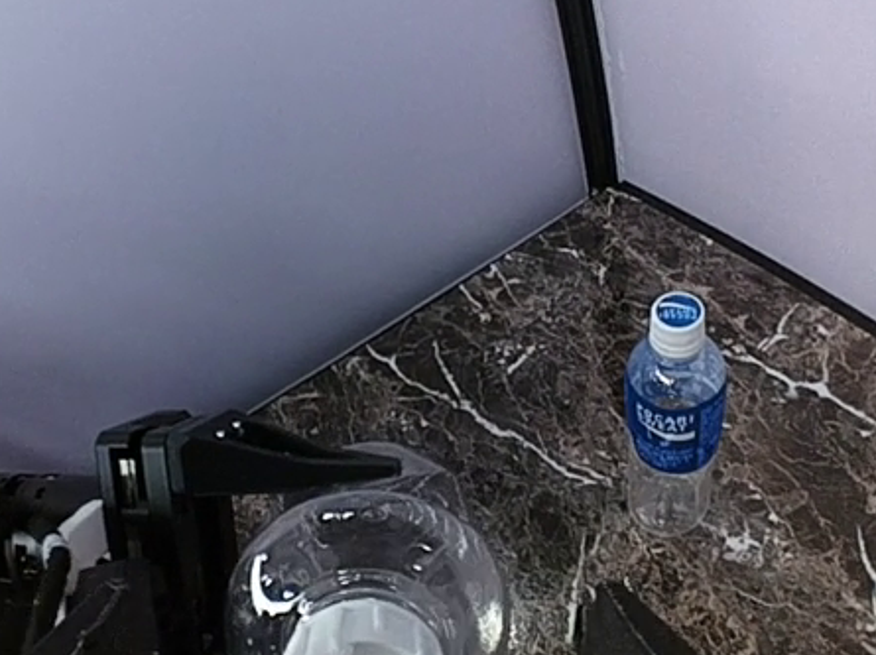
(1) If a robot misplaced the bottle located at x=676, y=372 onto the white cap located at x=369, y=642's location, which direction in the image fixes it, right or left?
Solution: right
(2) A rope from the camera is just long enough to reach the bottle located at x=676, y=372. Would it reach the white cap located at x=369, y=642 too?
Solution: yes
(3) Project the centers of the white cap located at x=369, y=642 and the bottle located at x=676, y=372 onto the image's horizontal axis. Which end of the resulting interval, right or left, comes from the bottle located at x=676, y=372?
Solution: right
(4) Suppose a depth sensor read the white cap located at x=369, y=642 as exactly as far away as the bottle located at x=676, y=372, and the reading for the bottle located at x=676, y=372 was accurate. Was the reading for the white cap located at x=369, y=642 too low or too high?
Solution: too high
